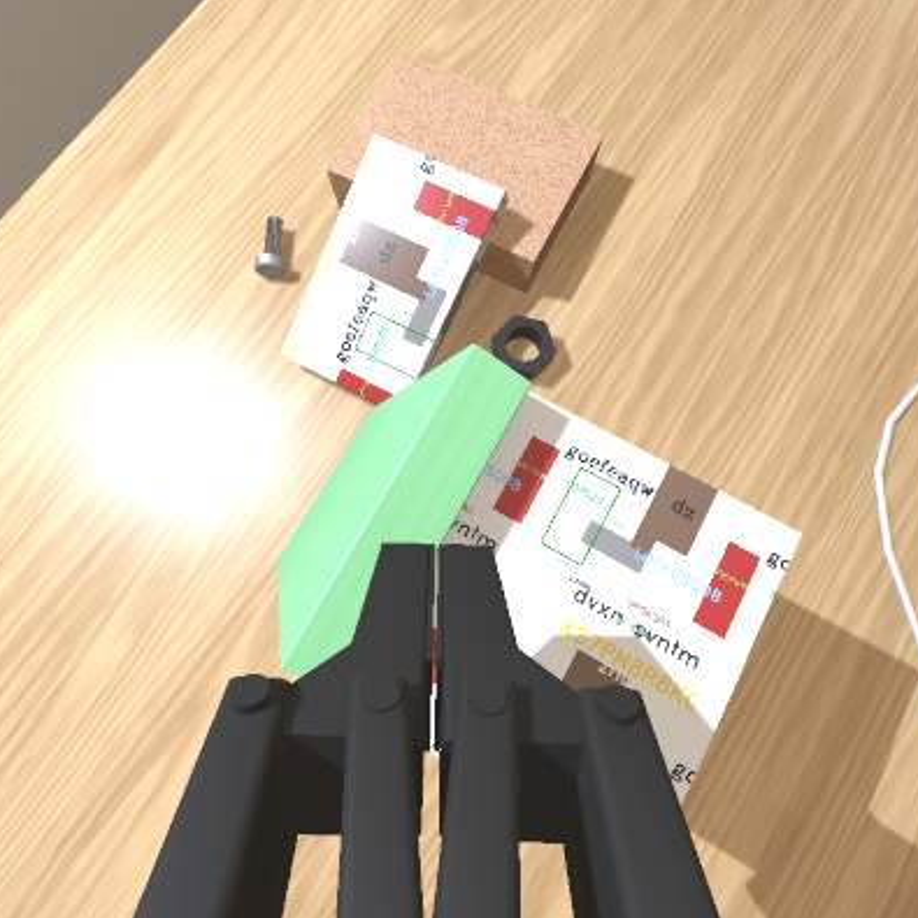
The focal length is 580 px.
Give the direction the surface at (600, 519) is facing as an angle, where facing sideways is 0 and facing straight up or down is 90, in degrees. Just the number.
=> 90
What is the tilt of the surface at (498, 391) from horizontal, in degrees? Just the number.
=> 20
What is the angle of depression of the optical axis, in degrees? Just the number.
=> 78
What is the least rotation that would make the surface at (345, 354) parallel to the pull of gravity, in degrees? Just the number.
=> 70
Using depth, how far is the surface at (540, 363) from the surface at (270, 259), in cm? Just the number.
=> 13.7
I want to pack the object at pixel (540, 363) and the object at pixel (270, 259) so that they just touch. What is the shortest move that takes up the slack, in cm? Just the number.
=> 10.7
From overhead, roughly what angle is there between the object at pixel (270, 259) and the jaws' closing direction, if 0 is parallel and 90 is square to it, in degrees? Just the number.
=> 90
